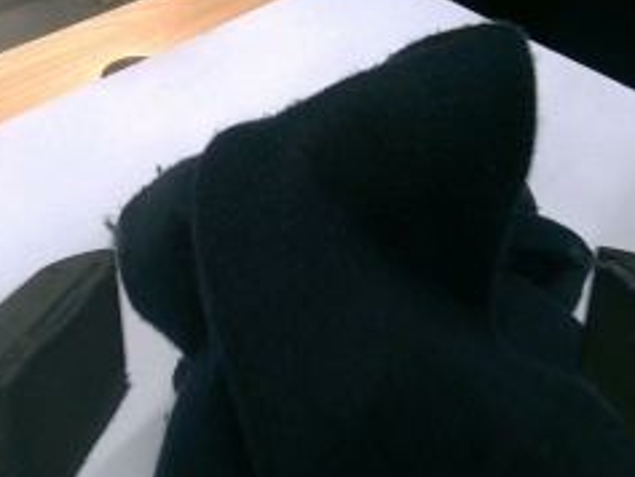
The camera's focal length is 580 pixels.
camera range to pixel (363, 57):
427 mm
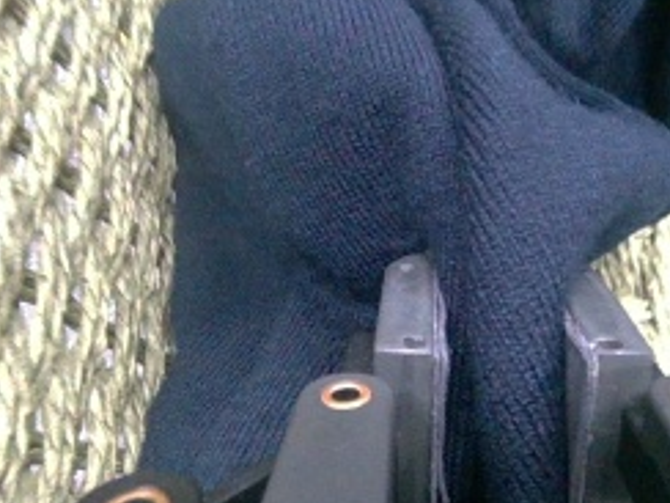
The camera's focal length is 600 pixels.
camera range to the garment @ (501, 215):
87 mm
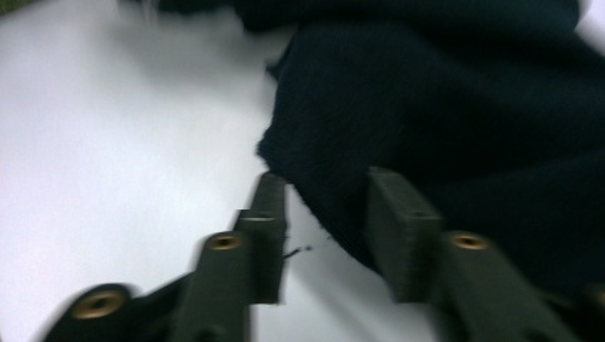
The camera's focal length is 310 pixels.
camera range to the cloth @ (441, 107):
130 mm
